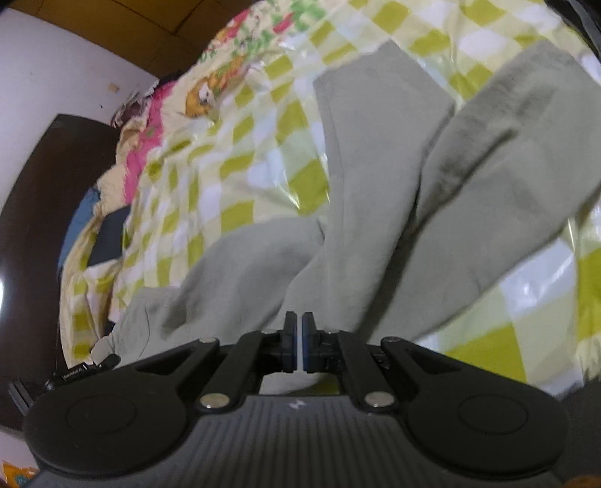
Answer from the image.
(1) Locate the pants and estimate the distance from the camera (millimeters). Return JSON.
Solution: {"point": [375, 210], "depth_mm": 216}
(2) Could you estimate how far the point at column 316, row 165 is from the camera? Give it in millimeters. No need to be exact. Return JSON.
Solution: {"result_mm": 293}
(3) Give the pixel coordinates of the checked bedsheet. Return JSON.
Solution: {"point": [240, 158]}
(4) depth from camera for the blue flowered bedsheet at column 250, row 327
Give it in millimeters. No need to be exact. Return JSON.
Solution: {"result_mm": null}
